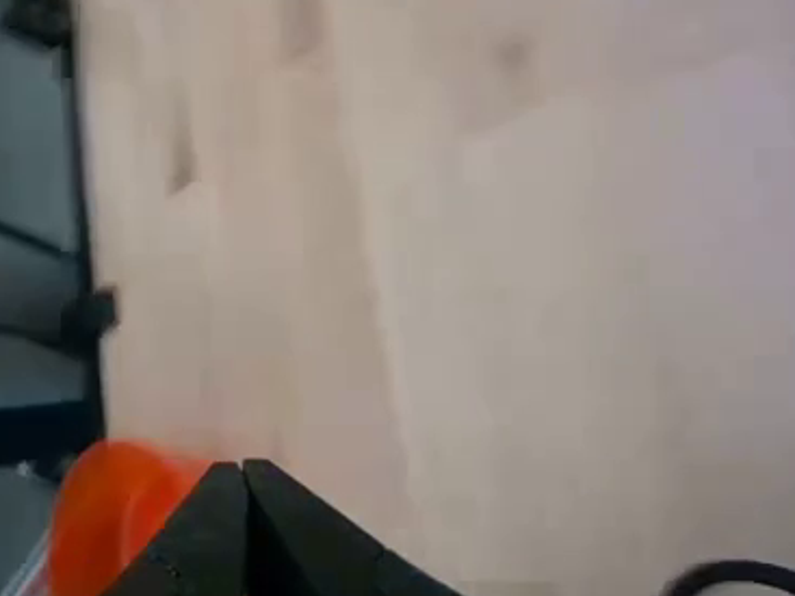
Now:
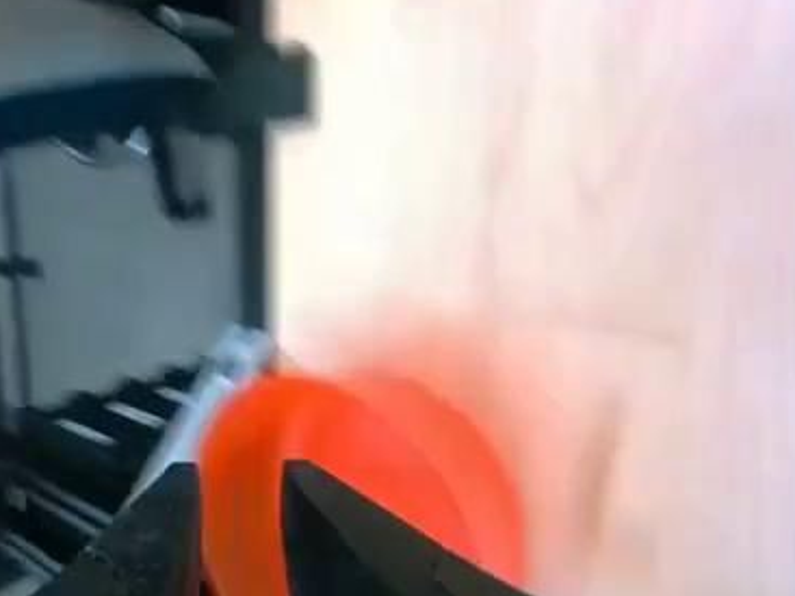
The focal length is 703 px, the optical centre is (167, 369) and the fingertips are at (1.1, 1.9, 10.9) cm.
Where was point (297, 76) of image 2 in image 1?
[110, 304]
